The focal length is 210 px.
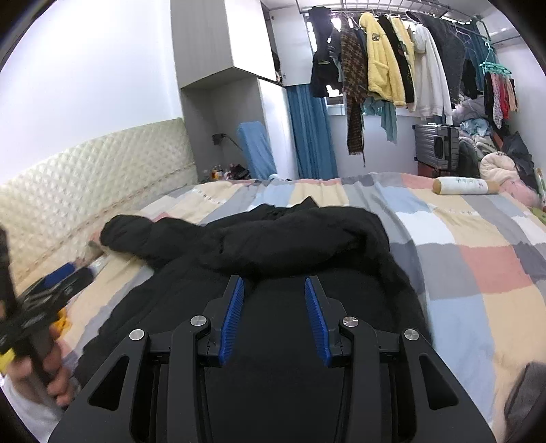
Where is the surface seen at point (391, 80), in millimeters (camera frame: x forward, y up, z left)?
(874, 886, -727)

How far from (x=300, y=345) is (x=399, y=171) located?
2.391 m

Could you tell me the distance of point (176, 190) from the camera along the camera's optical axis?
97.8 centimetres

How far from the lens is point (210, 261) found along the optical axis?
16.54 inches

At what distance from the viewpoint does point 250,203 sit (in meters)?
0.839

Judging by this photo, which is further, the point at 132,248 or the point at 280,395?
the point at 132,248

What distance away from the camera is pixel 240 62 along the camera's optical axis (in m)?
1.012

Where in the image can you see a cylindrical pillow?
[464,186]

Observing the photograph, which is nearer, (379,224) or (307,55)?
(379,224)

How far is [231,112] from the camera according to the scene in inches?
57.81

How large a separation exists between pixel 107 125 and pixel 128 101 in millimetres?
225

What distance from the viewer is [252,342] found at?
0.248m

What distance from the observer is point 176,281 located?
39.9cm

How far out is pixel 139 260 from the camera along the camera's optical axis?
21.67 inches

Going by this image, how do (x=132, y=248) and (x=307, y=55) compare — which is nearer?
(x=132, y=248)

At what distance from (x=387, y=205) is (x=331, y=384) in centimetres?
57.3

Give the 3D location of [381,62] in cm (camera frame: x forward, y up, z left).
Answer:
(84.0, 99.4, -66.7)

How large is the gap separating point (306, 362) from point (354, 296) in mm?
136
